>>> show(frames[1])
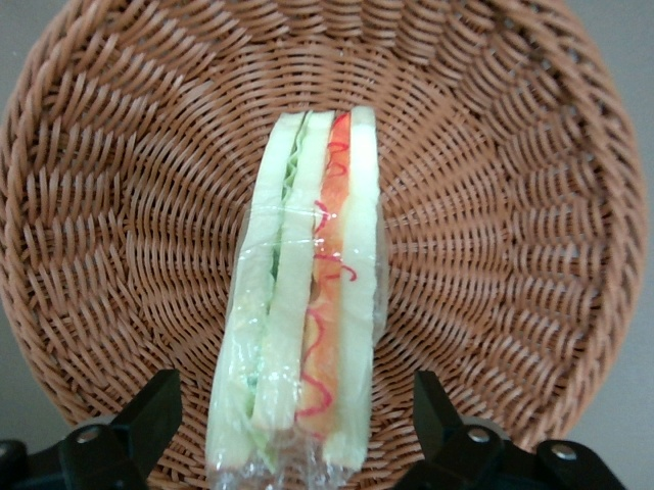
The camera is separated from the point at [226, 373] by 12.0 cm.
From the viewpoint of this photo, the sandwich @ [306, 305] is 13.0 cm away.
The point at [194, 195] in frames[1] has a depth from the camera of 21.5 cm.
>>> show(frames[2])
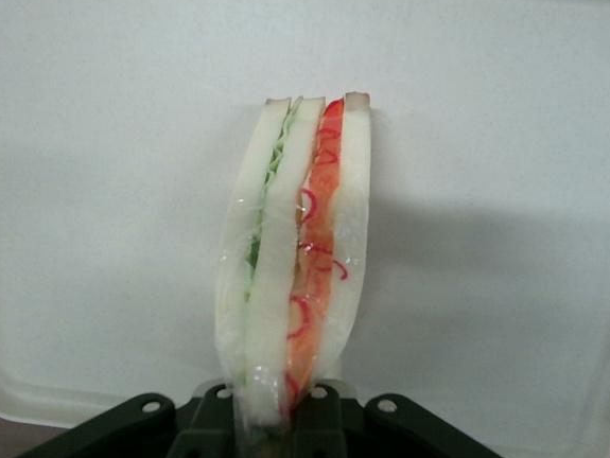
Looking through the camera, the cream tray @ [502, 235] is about 20.8 cm away.
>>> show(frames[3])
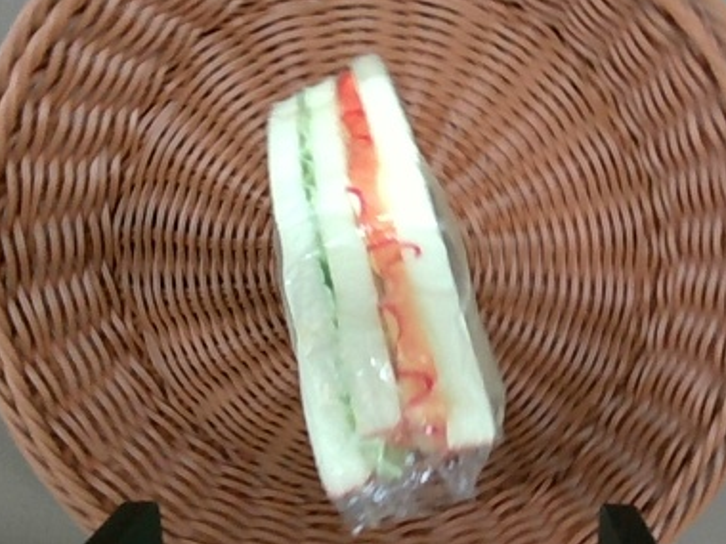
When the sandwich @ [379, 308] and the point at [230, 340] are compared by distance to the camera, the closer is the sandwich @ [379, 308].
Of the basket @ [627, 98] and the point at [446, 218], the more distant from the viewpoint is the basket @ [627, 98].
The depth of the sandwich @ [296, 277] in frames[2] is 13.1 cm.
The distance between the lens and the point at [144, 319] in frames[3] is 31.4 cm.
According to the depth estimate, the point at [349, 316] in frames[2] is 13.3 cm from the camera.
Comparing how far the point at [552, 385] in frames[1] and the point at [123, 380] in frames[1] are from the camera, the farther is the point at [123, 380] in frames[1].
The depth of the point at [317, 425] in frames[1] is 11.5 cm.
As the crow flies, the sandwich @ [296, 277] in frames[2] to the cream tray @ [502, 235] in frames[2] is 13.0 cm.
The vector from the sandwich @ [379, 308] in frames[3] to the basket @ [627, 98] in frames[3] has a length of 13.8 cm.
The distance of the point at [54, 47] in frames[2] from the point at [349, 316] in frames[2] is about 19.5 cm.
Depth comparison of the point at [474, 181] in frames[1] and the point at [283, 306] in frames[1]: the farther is the point at [474, 181] in frames[1].
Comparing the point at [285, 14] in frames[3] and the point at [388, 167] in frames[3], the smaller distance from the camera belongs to the point at [388, 167] in frames[3].
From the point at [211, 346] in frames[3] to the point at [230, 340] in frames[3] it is 0.8 cm.
